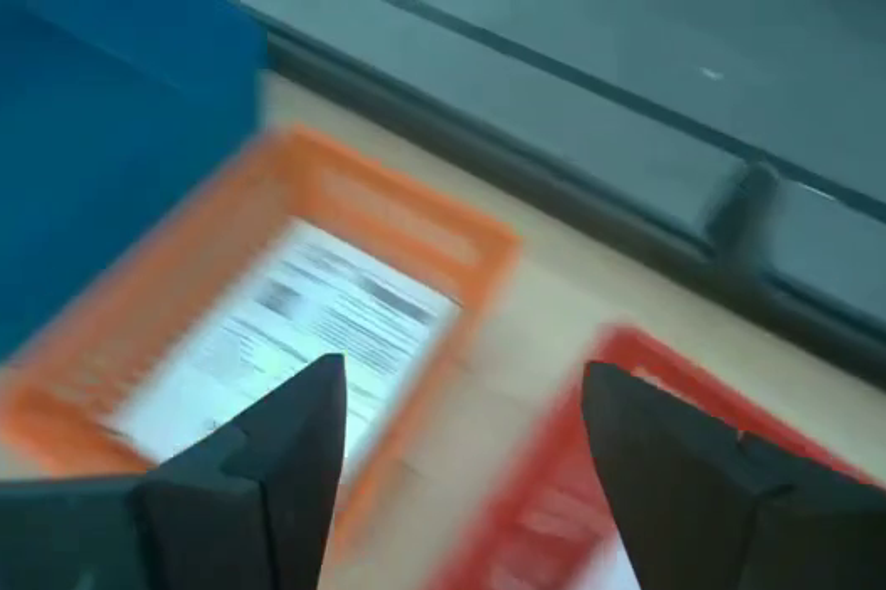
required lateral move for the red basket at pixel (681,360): right
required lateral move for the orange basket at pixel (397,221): left
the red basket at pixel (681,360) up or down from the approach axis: down
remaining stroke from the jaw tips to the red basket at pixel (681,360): 71 millimeters
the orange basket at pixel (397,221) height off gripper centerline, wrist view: 4 millimeters up
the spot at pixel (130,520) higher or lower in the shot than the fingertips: lower
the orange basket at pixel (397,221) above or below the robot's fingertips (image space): above
